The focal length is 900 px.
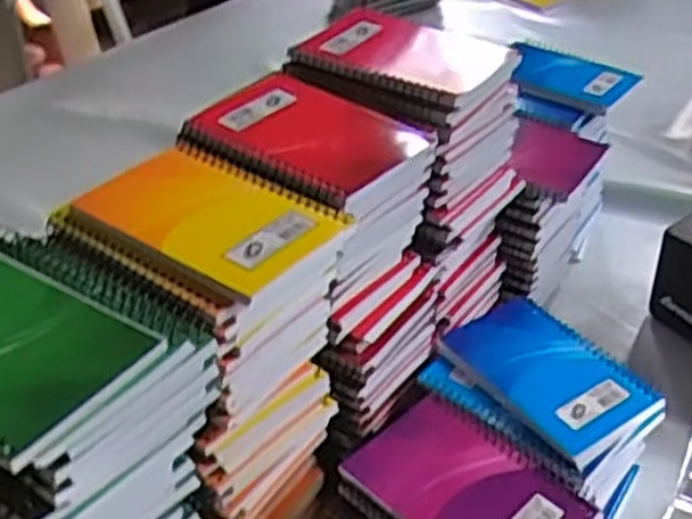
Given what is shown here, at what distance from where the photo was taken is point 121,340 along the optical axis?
0.40m

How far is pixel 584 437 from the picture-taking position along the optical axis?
0.55 meters

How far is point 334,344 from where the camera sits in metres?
0.55

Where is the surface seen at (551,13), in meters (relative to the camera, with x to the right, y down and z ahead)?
(0.313, -0.377, 1.361)

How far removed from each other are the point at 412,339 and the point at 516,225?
0.506 ft

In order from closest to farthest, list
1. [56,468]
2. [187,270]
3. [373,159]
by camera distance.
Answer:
[56,468], [187,270], [373,159]

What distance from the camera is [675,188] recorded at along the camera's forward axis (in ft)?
3.03

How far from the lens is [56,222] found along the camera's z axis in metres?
0.49

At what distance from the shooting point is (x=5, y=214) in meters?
1.03

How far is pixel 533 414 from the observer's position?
1.855 ft

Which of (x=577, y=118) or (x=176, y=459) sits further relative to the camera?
(x=577, y=118)

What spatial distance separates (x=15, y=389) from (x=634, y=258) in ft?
2.06

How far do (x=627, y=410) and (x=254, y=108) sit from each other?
0.30 meters

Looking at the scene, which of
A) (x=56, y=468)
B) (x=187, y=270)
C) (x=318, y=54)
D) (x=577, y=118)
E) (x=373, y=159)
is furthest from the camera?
(x=577, y=118)

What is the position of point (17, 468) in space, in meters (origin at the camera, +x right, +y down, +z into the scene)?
(-0.121, 0.077, 0.344)

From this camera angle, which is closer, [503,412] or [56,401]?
[56,401]

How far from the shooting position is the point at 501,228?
0.70 metres

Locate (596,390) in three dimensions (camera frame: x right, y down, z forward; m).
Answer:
(0.162, 0.085, 0.574)

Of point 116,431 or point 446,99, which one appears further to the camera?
point 446,99

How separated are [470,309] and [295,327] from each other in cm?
27.1

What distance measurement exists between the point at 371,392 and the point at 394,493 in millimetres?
71

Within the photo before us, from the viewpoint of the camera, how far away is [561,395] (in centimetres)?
57.6

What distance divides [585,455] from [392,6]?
0.97 metres
